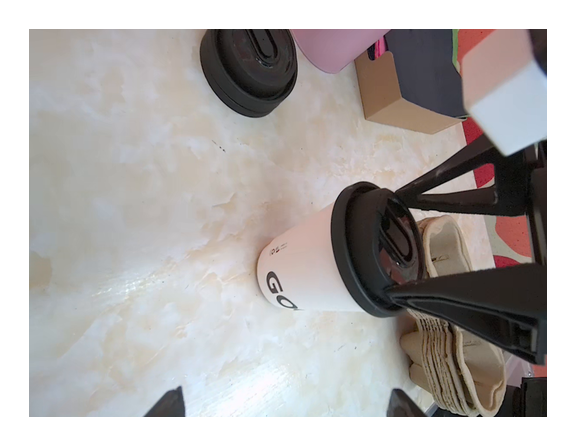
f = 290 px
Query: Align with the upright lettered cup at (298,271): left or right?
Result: right
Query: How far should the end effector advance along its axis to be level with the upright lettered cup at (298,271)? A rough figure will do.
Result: about 12 cm
